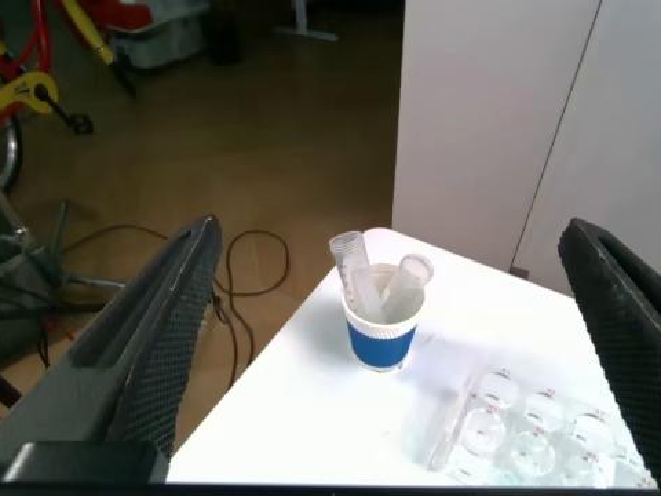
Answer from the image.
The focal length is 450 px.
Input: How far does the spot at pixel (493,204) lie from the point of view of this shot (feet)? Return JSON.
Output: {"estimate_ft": 4.1}
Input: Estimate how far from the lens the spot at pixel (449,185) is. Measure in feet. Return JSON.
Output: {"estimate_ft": 4.1}
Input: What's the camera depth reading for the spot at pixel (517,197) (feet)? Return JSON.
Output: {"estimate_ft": 4.0}
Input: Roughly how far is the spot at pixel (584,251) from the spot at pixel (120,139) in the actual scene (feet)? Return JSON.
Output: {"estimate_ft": 8.5}
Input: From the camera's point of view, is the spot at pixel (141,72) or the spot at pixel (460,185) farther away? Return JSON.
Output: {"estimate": "spot at pixel (141,72)"}
